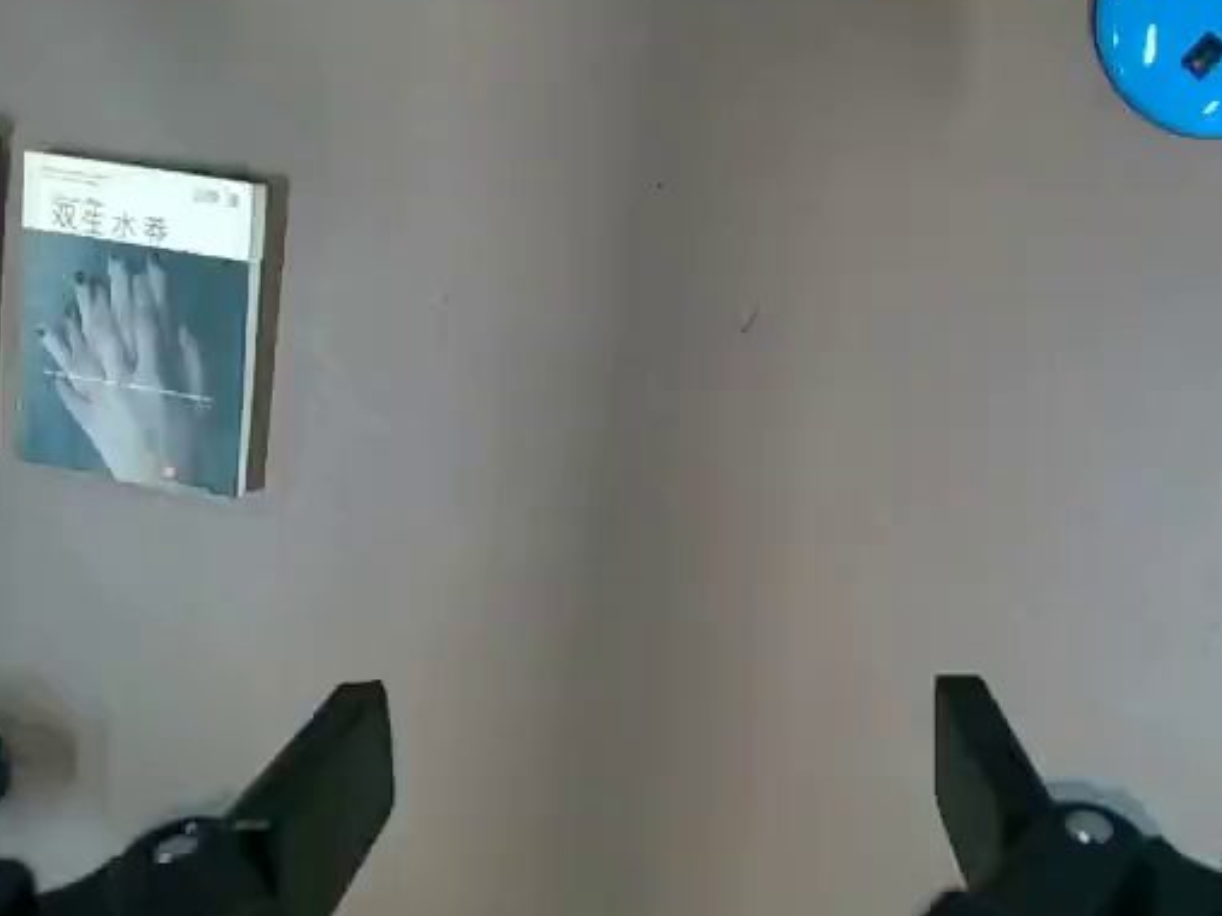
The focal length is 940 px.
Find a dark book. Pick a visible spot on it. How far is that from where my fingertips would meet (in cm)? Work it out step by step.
Where the fingertips would meet: at (670, 683), depth ≈ 15.6 cm
Dark book: at (143, 256), depth ≈ 60.5 cm
Ahead = object depth - fingertip depth = 60.5 - 15.6 = 44.9 cm
Right of the fingertips ≈ -36.9 cm
Down from the fingertips ≈ -11.9 cm
Straight-line distance = √(ahead² + right² + down²) = √(44.9² + (-36.9)² + (-11.9)²) = 59.3 cm
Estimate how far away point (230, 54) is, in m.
0.591
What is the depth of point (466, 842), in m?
0.639
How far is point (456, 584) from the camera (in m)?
0.617
